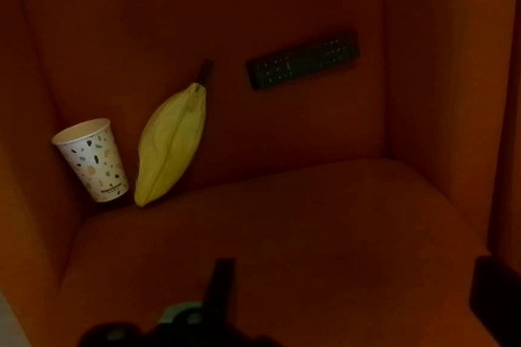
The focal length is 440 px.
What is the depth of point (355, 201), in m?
0.673
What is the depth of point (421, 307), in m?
0.471
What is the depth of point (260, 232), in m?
0.628
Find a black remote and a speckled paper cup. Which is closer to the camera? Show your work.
Black remote: pixel (331, 51), depth ≈ 71.4 cm
Speckled paper cup: pixel (86, 144), depth ≈ 64.4 cm
Compare the depths: 64.4 < 71.4
Closer: speckled paper cup
